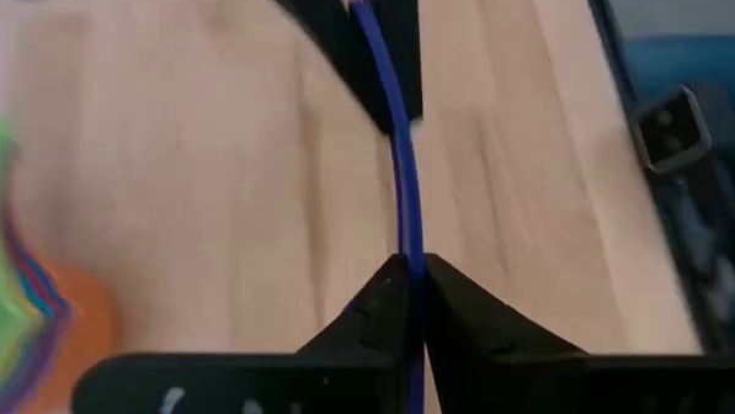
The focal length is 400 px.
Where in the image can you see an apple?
This photo doesn't show any apple.
